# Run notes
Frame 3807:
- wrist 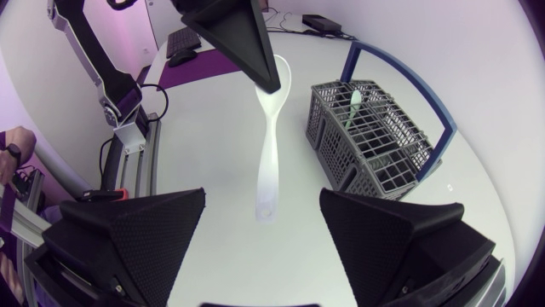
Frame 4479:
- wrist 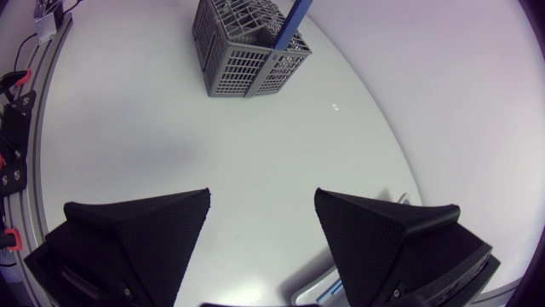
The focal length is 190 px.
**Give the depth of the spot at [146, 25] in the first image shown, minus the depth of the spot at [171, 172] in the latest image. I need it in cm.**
157.0 cm

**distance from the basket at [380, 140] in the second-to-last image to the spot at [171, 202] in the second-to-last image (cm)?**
25.6 cm

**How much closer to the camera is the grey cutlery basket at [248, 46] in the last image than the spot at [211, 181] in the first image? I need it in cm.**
11.7 cm

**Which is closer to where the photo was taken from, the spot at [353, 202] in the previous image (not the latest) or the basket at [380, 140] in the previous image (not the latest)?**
The spot at [353, 202] in the previous image (not the latest)

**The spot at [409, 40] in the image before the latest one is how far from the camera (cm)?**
52.2 cm

